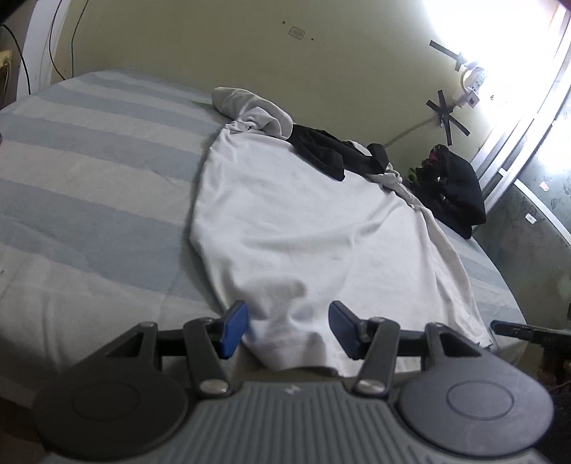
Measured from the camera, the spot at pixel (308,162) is 0.390 m away.
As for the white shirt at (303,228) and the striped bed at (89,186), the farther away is the white shirt.
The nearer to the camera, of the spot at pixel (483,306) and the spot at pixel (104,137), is the spot at pixel (104,137).
